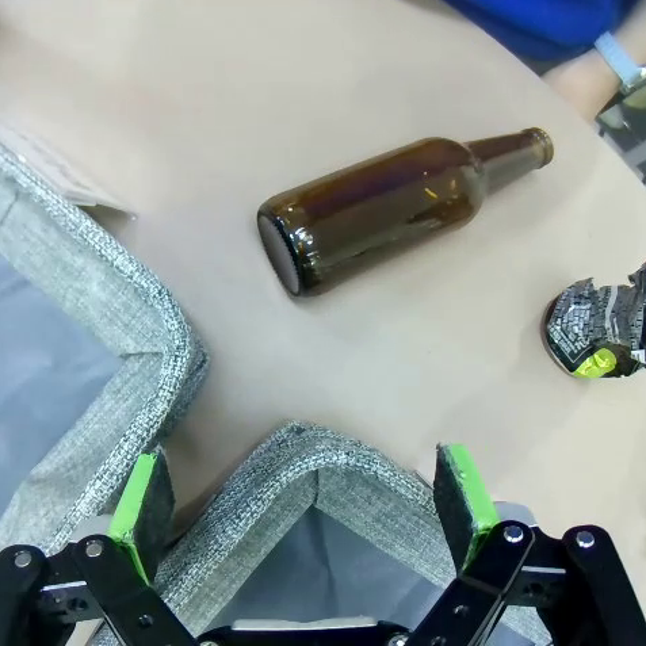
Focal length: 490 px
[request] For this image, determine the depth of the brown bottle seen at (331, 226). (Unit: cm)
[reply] The camera is 23 cm from the brown bottle seen at (331, 226).
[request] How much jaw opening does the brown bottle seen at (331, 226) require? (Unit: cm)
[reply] roughly 5 cm
